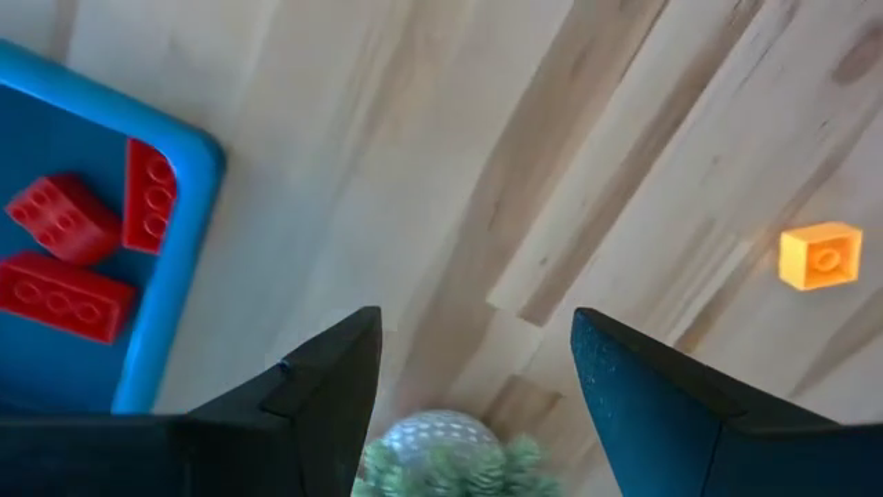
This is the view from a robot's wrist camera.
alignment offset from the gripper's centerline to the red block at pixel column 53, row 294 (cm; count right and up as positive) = (-23.6, -5.4)
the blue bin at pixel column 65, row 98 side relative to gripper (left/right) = left
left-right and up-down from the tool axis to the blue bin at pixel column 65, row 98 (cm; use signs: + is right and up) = (-16.4, 5.3)
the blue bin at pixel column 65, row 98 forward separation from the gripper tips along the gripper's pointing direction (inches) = 3.7
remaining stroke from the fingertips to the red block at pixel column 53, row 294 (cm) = 13.3
